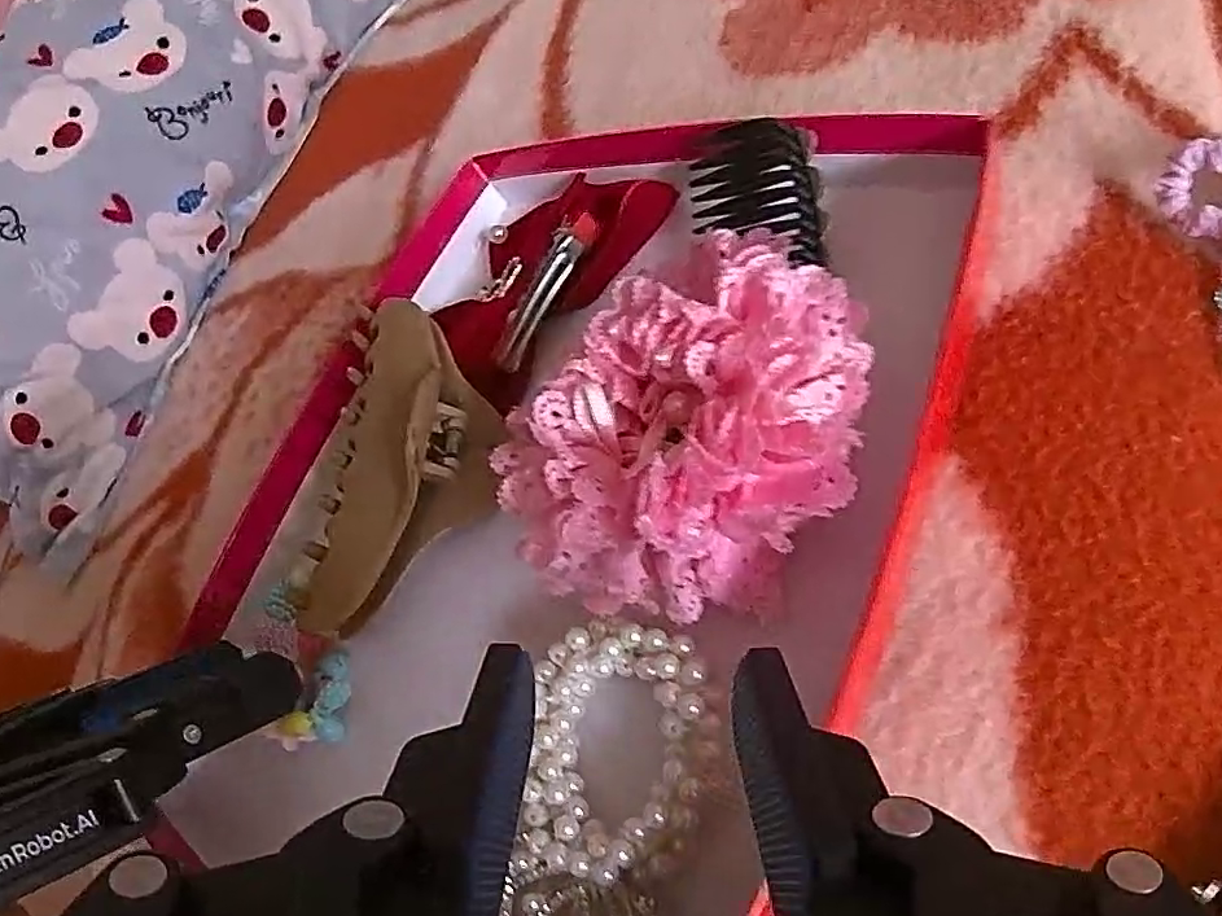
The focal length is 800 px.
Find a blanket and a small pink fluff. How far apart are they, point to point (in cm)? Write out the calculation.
Blanket: pixel (1183, 605), depth ~ 14.6 cm
Small pink fluff: pixel (665, 470), depth ~ 16.1 cm
Gap across the image ~ 12.2 cm
Depth gap = 16.1 - 14.6 = 1.5 cm
Straight-line distance = sqrt(gap across the image**2 + depth gap**2) = sqrt(12.2**2 + 1.5**2) = 12.3 cm
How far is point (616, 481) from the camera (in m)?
0.175
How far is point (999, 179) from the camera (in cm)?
21.8
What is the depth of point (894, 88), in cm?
25.4
